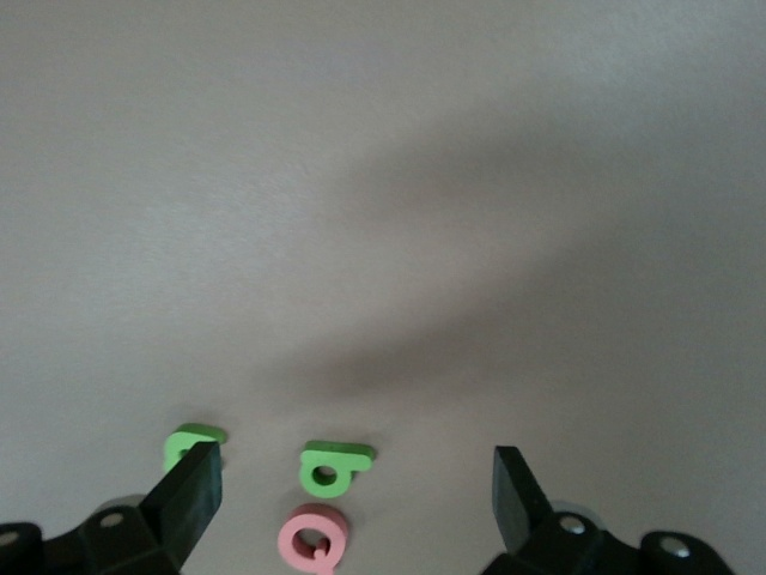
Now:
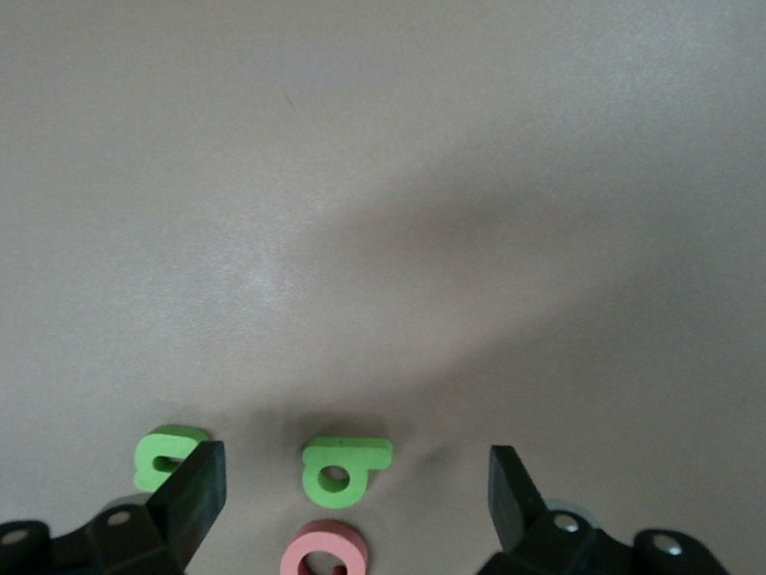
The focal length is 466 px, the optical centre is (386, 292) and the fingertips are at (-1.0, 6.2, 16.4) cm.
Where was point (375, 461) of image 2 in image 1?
[358, 465]
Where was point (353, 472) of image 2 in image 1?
[340, 472]
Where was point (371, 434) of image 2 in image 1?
[357, 442]
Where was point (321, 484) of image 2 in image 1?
[314, 479]
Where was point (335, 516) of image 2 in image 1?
[324, 502]
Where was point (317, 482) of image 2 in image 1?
[311, 477]
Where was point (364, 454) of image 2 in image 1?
[350, 459]
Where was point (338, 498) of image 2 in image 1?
[327, 490]
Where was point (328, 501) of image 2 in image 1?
[319, 491]
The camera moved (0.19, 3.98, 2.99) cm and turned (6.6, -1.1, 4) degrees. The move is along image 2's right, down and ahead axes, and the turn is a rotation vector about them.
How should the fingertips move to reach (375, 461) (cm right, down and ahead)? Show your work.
Match in image 1: (358, 465)
Lens distortion: small
Corrected for the turn = (358, 465) rotated by (-6.6, 1.1, -4) degrees = (380, 530)
Shift in y = 530 − 461 = 69 px
Pixels from centre = 530 − 292 = 238 px
Depth = (focal length × move down − pixels from centre × move ahead) / shift = (466 × 3.98 − 238 × 2.99) / 69 = (1854.68 − 711.62) / 69 = 1143.06 / 69 = 16.6 cm
Right of the camera = (x − centre x) × depth / focal length = (375 − 386) × 16.6 / 466 = -0.4 cm
Down from the camera = (y − centre y) × depth / focal length = (461 − 292) × 16.6 / 466 = 6.0 cm
Offset = (right, down, depth) − fingertips = (-0.4, 6.0, 16.6) − (-1.0, 6.2, 16.4) = (0.6, -0.2, 0.2) cm
If I closed now, would that point be between the fingertips? yes
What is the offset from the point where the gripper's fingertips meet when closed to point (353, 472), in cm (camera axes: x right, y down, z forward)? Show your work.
Match in image 1: (340, 472)
Lens distortion: small
Corrected for the turn = (340, 472) rotated by (-6.6, 1.1, -4) degrees = (362, 539)
Shift in y = 539 − 472 = 67 px
Pixels from centre = 539 − 292 = 247 px
Depth = (focal length × move down − pixels from centre × move ahead) / shift = (466 × 3.98 − 247 × 2.99) / 67 = (1854.68 − 738.53) / 67 = 1116.15 / 67 = 16.7 cm
Right of the camera = (x − centre x) × depth / focal length = (353 − 386) × 16.7 / 466 = -1.2 cm
Down from the camera = (y − centre y) × depth / focal length = (472 − 292) × 16.7 / 466 = 6.5 cm
Offset = (right, down, depth) − fingertips = (-1.2, 6.5, 16.7) − (-1.0, 6.2, 16.4) = (-0.2, 0.3, 0.3) cm
If I closed now, would that point be between the fingertips? yes
